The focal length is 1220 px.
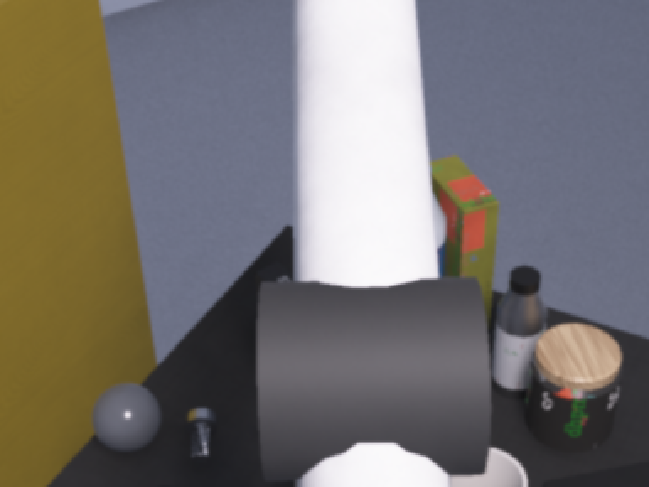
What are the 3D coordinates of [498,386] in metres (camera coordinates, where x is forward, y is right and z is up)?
(1.241, 0.178, -0.147)

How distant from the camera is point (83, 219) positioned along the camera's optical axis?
5.029 feet

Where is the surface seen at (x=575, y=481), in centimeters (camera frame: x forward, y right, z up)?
(113.8, 23.6, -22.4)

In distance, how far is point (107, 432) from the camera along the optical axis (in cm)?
116.1

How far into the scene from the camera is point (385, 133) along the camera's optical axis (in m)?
0.56

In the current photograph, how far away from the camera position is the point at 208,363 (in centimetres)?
129.5

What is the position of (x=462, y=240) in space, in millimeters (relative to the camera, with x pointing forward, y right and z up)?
(1228, 139, 3)

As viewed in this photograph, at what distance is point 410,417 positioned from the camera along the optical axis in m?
0.48

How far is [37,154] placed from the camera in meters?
1.42

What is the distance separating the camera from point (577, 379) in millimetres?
1120

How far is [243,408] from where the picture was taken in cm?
124.1

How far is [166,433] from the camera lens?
1216mm
